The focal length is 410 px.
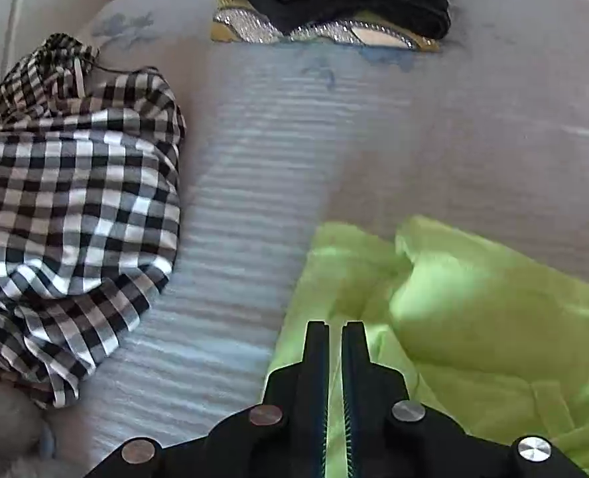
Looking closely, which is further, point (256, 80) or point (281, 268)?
point (256, 80)

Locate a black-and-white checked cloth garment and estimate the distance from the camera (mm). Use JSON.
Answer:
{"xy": [30, 210], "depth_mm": 192}

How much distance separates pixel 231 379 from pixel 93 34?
44.4 cm

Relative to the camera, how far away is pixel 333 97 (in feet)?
0.952

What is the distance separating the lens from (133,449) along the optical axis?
7.1 cm

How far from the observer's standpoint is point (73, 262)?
0.627 feet

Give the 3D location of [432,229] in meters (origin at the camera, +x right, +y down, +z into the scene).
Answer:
(0.063, -0.004, 0.179)

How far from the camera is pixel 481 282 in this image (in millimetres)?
174

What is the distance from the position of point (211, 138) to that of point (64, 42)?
0.231 meters

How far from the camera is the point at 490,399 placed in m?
0.158

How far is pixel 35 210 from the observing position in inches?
7.62

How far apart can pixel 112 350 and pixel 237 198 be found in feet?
0.388

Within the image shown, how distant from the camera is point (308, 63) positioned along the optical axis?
316 millimetres

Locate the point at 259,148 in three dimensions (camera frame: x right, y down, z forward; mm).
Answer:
(-24, -61, 272)

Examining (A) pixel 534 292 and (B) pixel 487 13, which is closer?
(A) pixel 534 292

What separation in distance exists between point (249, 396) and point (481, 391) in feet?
0.362

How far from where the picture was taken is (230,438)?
0.242 feet

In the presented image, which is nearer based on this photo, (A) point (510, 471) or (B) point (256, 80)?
(A) point (510, 471)

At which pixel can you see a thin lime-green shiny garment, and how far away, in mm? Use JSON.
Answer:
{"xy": [522, 311], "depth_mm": 174}

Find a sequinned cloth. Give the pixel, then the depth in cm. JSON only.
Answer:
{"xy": [259, 26], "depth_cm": 32.1}
